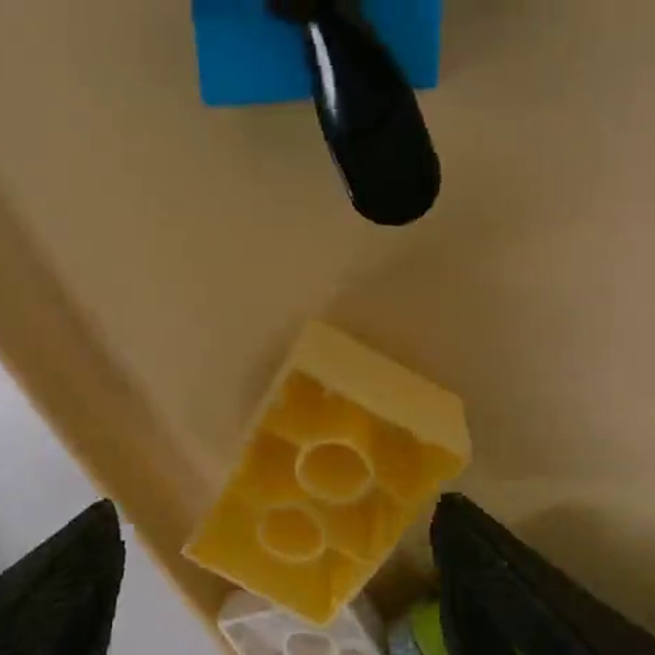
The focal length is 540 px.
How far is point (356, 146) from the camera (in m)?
0.068
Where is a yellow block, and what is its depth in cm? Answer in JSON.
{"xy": [333, 471], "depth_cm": 9.5}
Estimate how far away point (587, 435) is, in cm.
10.5
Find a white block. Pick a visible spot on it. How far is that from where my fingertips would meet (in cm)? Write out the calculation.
Where the fingertips would meet: at (279, 526), depth ≈ 9.5 cm
White block: at (292, 631), depth ≈ 11.9 cm
Forward = object depth - fingertip depth = 11.9 - 9.5 = 2.4 cm
Right of the fingertips ≈ 0.3 cm
Down from the fingertips ≈ 3.3 cm
Straight-line distance = √(forward² + right² + down²) = √(2.4² + 0.3² + 3.3²) = 4.1 cm
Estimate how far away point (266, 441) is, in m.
0.097
